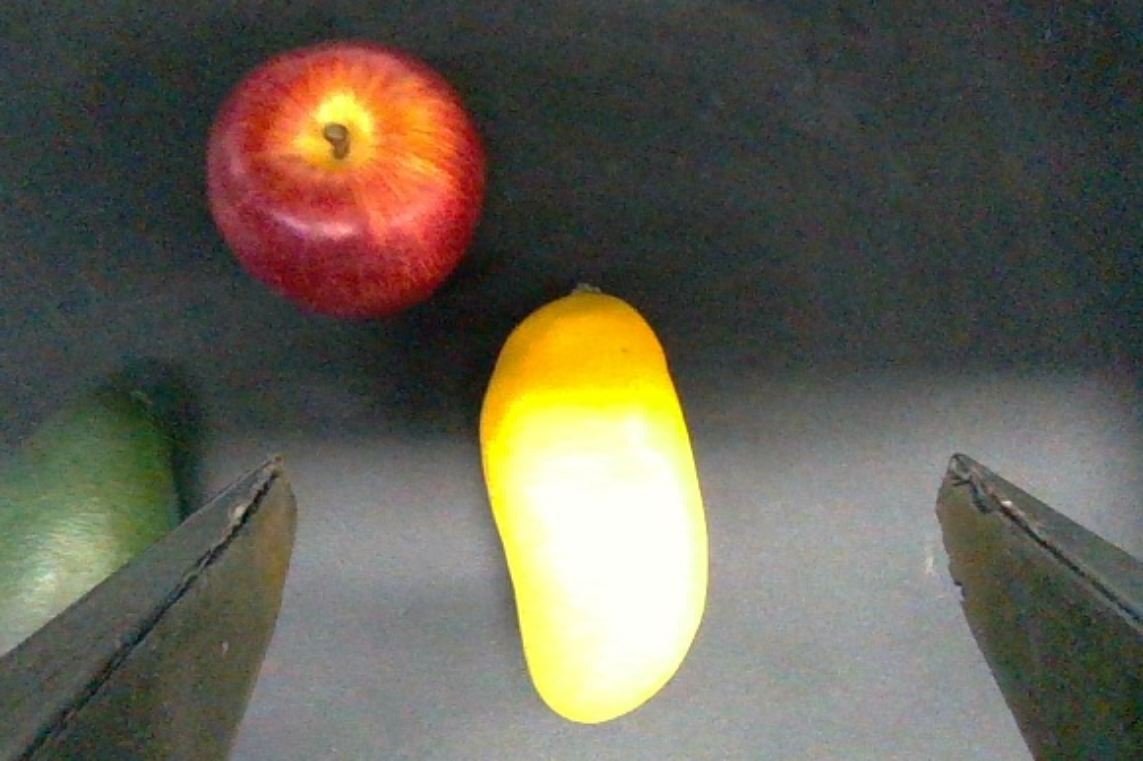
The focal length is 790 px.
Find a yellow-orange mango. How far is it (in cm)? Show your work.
Location: (599, 510)
Edges: (550, 303), (644, 703)
Apparent size = sqrt((644 - 550)^2 + (703 - 303)^2) = 411 px
Physical size: about 11.0 cm
Distance = focal length * physical size / apparent size = 790 * 11.0 / 411 = 21.1 cm
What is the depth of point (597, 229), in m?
0.270
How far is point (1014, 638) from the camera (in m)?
0.085
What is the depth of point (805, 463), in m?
0.257
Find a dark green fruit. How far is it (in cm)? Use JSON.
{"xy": [48, 527], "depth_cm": 19.5}
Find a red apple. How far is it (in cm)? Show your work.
Location: (343, 175)
Edges: (207, 179), (484, 179)
Apparent size = 484 - 207 = 277 px
Physical size: about 7.9 cm
Distance = focal length * physical size / apparent size = 790 * 7.9 / 277 = 22.5 cm
